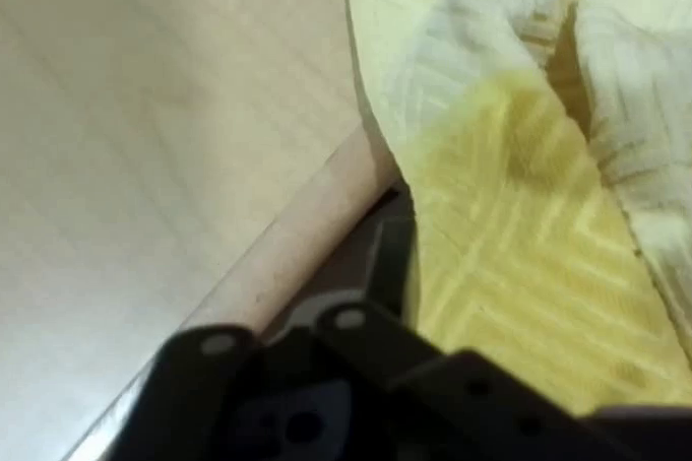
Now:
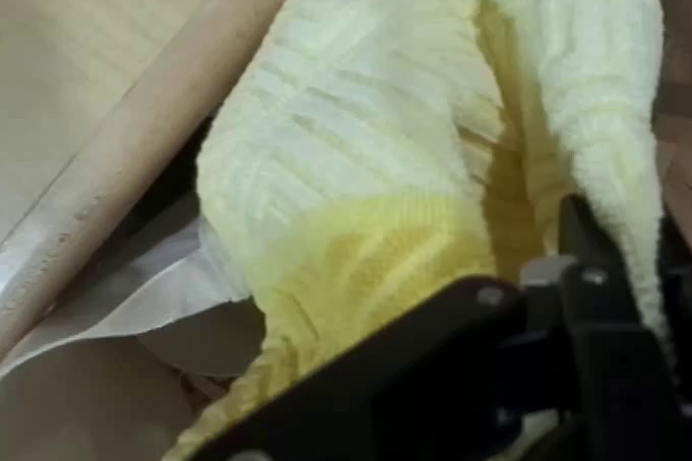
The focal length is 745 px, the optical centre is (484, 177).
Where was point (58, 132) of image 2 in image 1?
[263, 194]
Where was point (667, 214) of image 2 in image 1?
on the gripper
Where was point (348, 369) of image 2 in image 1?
on the gripper
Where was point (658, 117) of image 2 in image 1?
out of view
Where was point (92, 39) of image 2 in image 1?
[302, 107]
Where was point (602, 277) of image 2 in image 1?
on the gripper
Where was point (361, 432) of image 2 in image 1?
on the gripper
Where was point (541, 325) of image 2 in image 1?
on the gripper
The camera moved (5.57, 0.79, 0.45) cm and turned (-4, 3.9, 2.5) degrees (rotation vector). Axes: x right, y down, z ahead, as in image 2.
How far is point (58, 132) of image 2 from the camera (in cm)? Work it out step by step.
Match in image 1: (263, 194)
Lens distortion: small
Without the rotation = (263, 194) rotated by (4, -3.9, -2.5) degrees = (206, 153)
Disparity in x = 206 - 58 = 148 px
Pixels from centre = 206 - 484 = -278 px
Depth = (focal length * move right - pixels from centre * move ahead) / disparity = (745 * 5.57 - (-278) * 0.45) / 148 = (4149.65 - (-125.1)) / 148 = 4274.75 / 148 = 28.9 cm
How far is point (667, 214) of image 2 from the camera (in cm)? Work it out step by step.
Match in image 1: it moves with the camera, so can't triangulate
Depth by eye ~ 15.5 cm
